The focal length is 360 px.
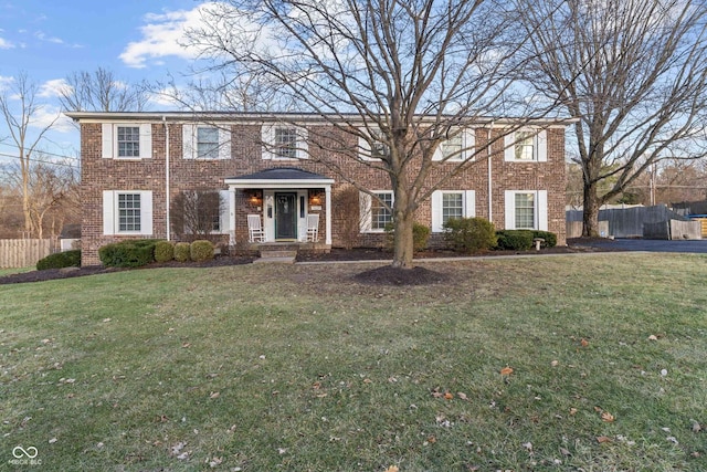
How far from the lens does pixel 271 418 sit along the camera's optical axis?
2.61m

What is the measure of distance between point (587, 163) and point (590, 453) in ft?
68.5

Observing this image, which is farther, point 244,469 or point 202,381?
point 202,381

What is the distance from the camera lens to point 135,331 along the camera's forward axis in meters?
4.69

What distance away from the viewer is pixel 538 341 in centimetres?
396

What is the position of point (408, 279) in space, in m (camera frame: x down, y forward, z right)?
(0.84, 7.10, 1.07)

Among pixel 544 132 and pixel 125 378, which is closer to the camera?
pixel 125 378

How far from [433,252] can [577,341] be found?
9.13 metres

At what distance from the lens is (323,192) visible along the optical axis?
14.0 metres

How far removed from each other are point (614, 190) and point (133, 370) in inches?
818

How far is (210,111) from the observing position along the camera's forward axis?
758 centimetres

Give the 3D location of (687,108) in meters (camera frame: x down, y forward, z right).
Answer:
(-5.00, 14.30, 13.16)

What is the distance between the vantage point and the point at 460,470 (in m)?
2.06

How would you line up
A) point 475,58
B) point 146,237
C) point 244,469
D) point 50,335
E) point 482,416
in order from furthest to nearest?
point 146,237
point 475,58
point 50,335
point 482,416
point 244,469

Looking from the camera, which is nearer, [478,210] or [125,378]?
[125,378]

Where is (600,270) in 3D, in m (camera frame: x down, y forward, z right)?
(0.78, 8.27, 5.63)

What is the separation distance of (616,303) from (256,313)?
5281 millimetres

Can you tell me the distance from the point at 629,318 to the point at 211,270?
882 cm

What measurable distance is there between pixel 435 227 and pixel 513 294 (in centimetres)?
825

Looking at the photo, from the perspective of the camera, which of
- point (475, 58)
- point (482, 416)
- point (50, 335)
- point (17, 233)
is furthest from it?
point (17, 233)

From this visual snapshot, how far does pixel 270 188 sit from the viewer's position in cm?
1277

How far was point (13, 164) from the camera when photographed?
1008 inches

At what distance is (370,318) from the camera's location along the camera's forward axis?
495 cm
